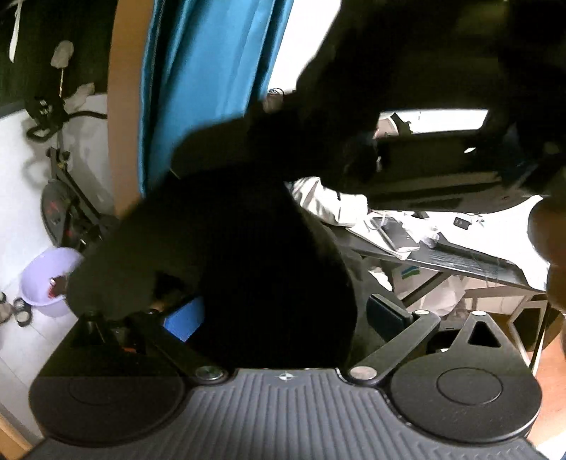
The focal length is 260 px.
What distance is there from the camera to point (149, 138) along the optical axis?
0.459 metres

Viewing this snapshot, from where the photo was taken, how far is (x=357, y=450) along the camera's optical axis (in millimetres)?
35

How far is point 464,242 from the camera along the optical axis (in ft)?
2.205

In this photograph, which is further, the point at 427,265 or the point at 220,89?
the point at 427,265

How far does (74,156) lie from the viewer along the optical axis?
130.9 cm

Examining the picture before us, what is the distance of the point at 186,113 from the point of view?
43.2 cm

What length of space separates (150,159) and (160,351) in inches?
20.25

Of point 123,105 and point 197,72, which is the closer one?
point 197,72

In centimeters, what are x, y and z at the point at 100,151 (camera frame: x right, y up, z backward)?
(-115.1, 51.6, -128.7)

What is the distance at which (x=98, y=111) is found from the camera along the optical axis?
1.122 meters

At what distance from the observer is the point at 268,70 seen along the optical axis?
0.525 m

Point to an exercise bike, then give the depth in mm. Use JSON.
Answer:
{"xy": [59, 198], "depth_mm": 1088}

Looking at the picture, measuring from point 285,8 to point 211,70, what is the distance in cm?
26.8

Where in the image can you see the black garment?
(248, 265)

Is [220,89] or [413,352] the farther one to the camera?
[220,89]

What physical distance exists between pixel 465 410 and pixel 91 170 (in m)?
1.912

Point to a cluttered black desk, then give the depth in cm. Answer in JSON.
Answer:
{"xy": [459, 261], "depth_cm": 65.3}

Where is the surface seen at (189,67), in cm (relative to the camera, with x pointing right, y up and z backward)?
(-16.8, 29.5, -37.7)

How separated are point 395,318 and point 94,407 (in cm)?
10.6

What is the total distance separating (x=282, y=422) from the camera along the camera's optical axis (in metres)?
0.044
